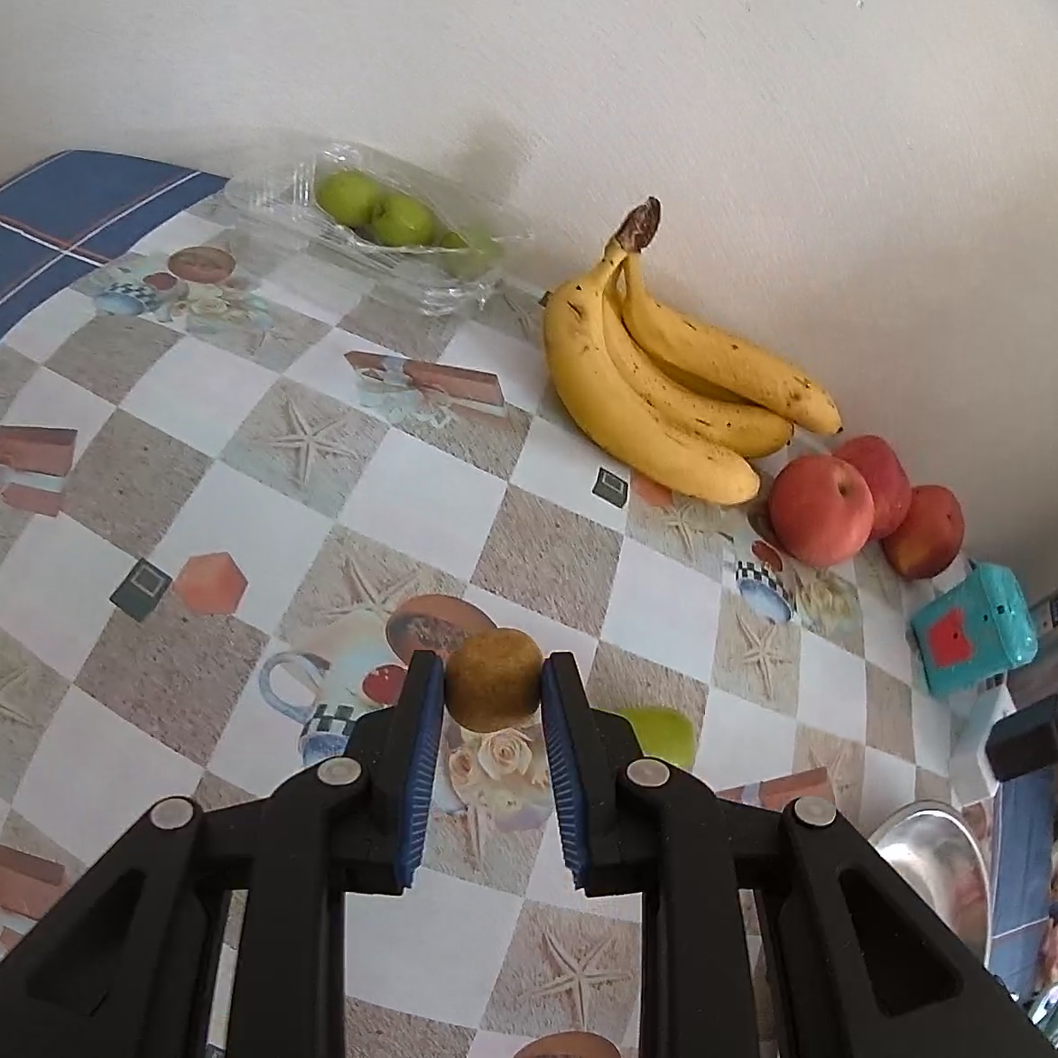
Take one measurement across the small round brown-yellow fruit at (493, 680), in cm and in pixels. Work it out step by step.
True size ≈ 2.4 cm
Endpoints: (493, 629), (493, 731)
Size in the image = 731 − 629 = 102 px
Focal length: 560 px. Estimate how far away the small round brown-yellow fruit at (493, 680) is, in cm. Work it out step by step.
Depth = focal length × true size / size in the image = 560 × 2.4 / 102 = 13.2 cm
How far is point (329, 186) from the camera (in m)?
0.346
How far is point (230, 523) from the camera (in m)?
0.229
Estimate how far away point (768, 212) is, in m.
0.305
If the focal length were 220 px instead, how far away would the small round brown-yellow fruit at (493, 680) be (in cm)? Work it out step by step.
Depth = focal length × true size / size in the image = 220 × 2.4 / 102 = 5.2 cm
